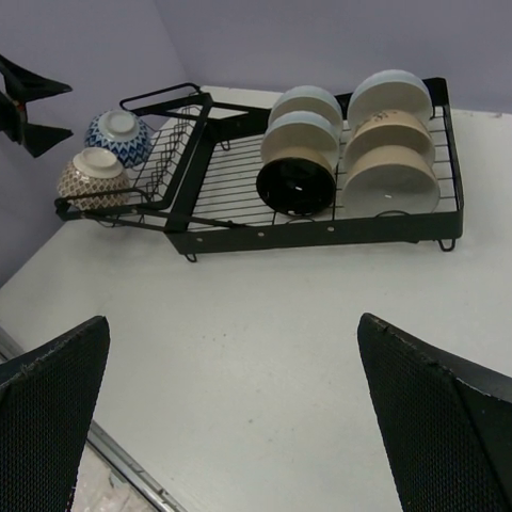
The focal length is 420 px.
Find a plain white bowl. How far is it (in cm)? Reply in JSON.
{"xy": [392, 90], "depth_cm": 58.0}
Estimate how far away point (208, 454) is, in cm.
47.3
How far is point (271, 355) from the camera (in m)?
0.52
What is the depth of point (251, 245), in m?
0.60
